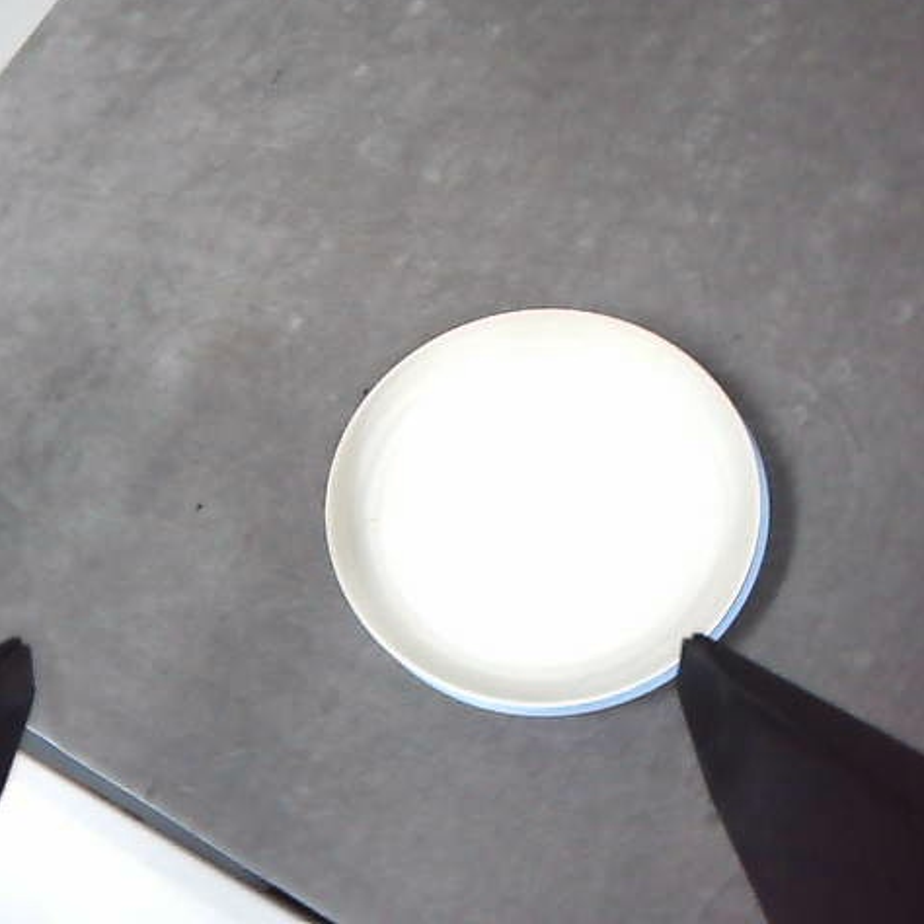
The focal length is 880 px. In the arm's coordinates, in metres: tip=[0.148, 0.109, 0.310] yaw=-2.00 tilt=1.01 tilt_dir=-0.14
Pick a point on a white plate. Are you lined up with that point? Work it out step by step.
White plate: at (548, 490)
Going straight down, the gripper lands at: (653, 903)
Gap right in the picture ≈ -0.016 m
Gap up in the picture ≈ 0.184 m
Picture right, in the arm's axes = (cos(yaw), sin(yaw)) = (cos(-2.00), sin(-2.00)) = (-0.416, -0.909)
Picture up, in the arm's axes = (-sin(yaw), cos(yaw)) = (0.909, -0.416)
Move = gap right × picture right + gap up × picture up = -0.016 × (-0.416, -0.909) + 0.184 × (0.909, -0.416) = (0.174, -0.062) m
Goal = tip + move = (0.148, 0.109) + (0.174, -0.062) = (0.322, 0.047) m
Length of the move = √(0.174² + (-0.062)²) = 0.185 m
Lined up (within 0.02 m)? 0.185 ≥ 0.02, so no
